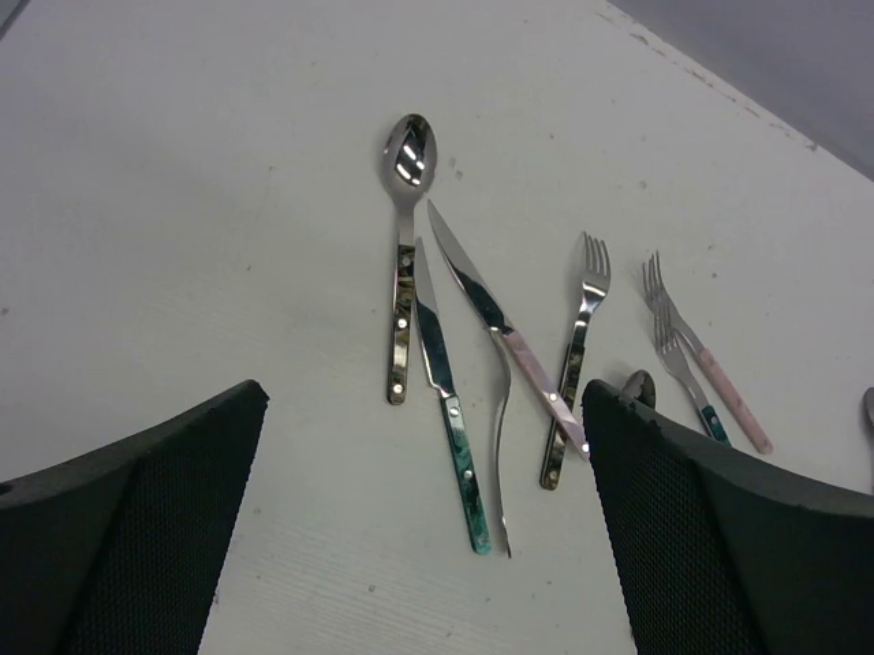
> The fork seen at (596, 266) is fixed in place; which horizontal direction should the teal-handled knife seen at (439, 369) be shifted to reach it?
right
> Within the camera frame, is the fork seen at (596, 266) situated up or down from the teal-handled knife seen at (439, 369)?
up
